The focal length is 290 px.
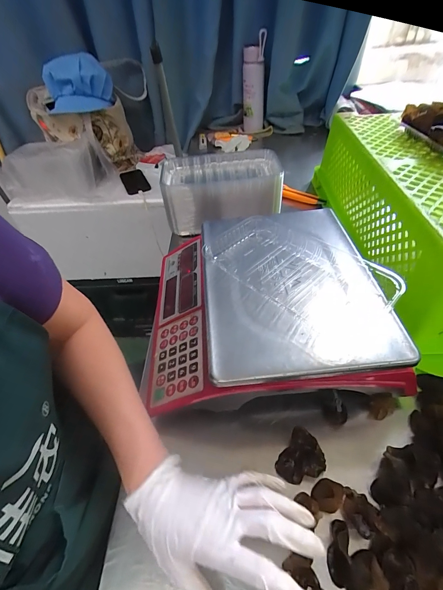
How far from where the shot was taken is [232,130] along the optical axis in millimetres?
896

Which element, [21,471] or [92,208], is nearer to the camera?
[21,471]

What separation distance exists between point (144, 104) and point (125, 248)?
1.358ft

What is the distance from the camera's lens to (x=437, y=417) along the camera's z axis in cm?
32.7

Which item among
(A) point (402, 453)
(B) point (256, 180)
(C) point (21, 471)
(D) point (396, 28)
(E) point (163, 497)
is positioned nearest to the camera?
(C) point (21, 471)

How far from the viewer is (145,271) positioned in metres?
1.05

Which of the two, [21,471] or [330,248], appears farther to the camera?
[330,248]

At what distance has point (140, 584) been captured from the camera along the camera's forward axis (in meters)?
0.28

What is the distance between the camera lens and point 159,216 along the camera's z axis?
0.86 m

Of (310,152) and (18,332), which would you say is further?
(310,152)

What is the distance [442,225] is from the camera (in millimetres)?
322

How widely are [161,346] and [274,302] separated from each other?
0.550 ft

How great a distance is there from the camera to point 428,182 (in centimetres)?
37.2

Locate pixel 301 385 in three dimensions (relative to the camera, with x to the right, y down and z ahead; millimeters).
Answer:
(85, 96, 312)

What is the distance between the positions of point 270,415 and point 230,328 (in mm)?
142

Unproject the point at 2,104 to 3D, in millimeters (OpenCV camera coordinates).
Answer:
(-585, -509, 788)

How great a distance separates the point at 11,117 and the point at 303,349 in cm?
99.4

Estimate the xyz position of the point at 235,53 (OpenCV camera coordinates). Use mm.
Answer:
(30, -517, 630)

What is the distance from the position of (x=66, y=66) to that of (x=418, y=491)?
0.95 metres

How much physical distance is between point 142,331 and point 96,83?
955mm

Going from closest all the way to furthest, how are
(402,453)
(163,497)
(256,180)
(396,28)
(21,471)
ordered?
(21,471)
(163,497)
(402,453)
(256,180)
(396,28)

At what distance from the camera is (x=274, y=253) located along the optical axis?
41.4cm

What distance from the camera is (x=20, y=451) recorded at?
0.683 ft
